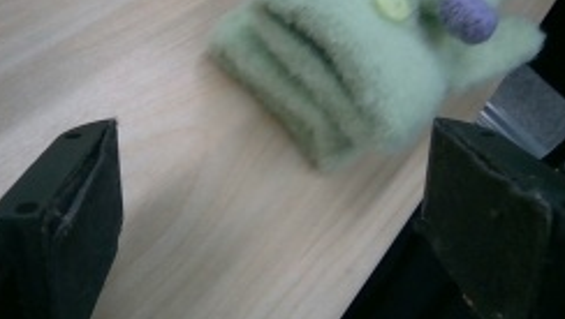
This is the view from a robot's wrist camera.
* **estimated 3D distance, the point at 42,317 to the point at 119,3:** 0.111 m
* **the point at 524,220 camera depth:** 0.072 m
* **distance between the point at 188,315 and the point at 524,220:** 0.079 m
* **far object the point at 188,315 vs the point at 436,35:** the point at 436,35
